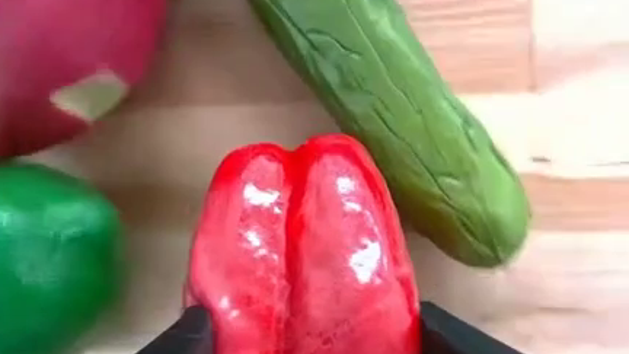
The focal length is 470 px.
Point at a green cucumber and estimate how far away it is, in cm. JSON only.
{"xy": [335, 22], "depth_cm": 12.9}
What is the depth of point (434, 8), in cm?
15.8
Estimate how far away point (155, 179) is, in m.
0.17
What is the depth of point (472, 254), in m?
0.13
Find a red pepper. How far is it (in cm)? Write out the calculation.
Position in the image: (303, 273)
Edge pixels: (213, 317), (417, 291)
Apparent size = √((417 − 213)² + (317 − 291)²) = 206 px
True size ≈ 4.3 cm
Depth = focal length × true size ÷ apparent size = 470 × 4.3 ÷ 206 = 9.8 cm
